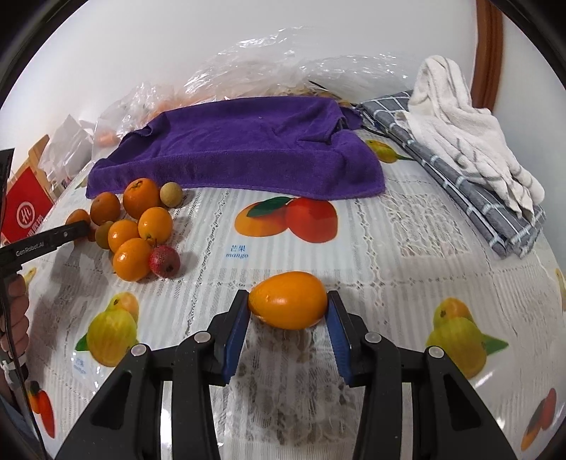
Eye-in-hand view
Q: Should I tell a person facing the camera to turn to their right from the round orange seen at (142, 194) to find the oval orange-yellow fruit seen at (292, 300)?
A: no
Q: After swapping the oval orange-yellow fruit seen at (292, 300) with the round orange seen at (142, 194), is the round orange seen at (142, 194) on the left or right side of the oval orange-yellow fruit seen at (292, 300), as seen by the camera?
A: right
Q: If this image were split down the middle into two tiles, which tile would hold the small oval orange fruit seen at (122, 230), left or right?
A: left
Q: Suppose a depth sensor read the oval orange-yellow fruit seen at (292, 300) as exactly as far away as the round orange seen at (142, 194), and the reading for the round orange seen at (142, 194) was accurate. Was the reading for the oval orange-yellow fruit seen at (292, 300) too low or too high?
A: too high
